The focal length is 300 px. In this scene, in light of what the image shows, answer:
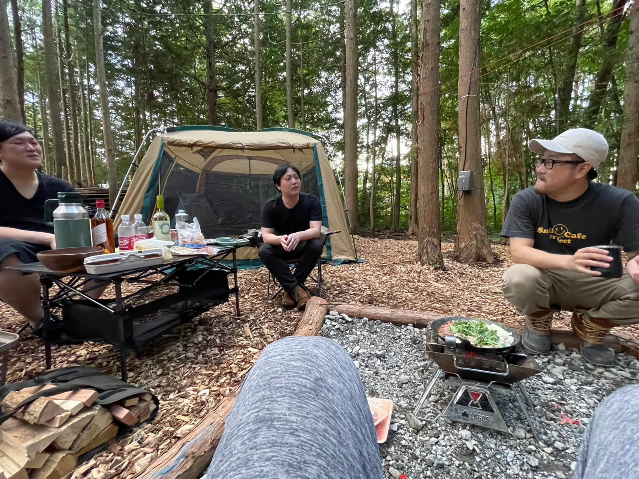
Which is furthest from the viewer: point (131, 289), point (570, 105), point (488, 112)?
point (488, 112)

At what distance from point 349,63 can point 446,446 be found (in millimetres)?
7128

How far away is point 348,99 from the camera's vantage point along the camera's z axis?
6769 mm

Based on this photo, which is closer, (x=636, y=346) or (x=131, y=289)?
(x=636, y=346)

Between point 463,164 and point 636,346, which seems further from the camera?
point 463,164

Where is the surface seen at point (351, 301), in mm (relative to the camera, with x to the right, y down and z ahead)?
(304, 577, 2776)

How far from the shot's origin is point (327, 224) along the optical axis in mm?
4180

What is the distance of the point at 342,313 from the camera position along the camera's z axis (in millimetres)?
2287

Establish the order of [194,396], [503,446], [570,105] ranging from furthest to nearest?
[570,105], [194,396], [503,446]

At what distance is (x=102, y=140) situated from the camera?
48.9ft

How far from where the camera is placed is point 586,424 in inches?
50.8

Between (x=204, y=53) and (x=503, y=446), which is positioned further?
(x=204, y=53)

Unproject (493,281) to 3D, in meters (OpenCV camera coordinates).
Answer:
(1.98, 0.48, 3.30)

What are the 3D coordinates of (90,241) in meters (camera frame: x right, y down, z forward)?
(-1.24, 0.01, 1.67)

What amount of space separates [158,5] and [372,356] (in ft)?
35.4

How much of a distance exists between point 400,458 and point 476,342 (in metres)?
0.57

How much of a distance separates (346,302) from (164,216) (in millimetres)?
1614

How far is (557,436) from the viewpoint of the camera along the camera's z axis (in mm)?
1178

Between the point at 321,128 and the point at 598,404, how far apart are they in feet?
37.5

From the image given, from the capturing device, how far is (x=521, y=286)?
163 centimetres

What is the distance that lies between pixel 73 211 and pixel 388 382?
6.21 ft

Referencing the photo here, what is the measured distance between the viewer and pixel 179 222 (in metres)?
2.20

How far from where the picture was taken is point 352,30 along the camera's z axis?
645cm
